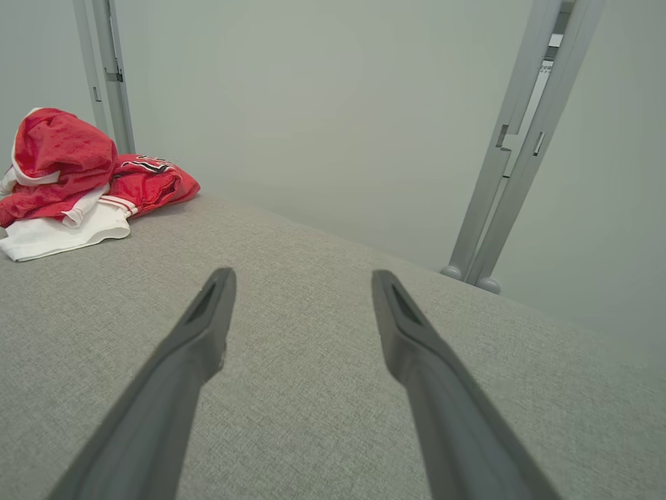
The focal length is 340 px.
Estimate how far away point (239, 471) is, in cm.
18.8
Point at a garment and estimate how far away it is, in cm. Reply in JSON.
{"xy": [54, 184], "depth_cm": 39.8}
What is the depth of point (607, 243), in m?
0.510
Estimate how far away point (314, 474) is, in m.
0.187
